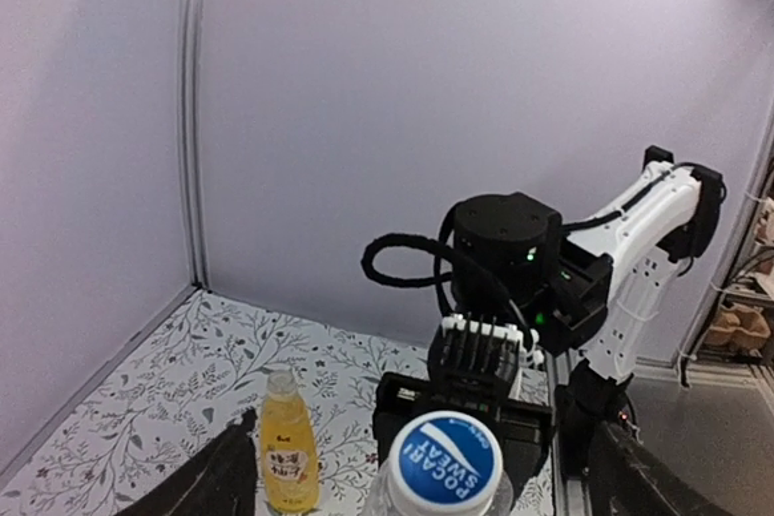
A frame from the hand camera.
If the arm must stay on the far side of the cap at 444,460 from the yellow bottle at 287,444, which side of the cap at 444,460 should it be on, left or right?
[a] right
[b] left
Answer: a
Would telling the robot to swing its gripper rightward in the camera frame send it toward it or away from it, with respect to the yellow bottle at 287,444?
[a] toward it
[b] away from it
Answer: b
